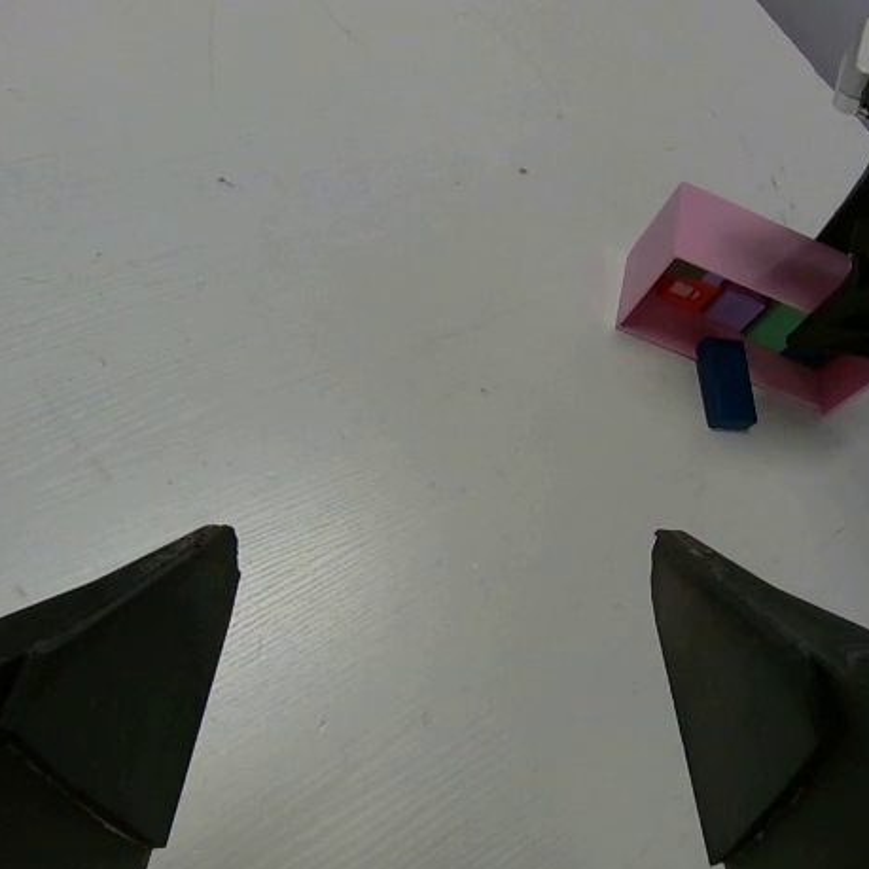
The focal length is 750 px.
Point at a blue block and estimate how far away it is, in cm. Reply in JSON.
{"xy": [727, 389], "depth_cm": 48.2}
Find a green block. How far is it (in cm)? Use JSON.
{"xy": [773, 326], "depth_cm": 47.3}
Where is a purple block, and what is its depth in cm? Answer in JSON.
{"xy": [739, 303], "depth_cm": 45.9}
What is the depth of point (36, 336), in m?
0.372
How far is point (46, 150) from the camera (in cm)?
41.5
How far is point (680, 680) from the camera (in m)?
0.129
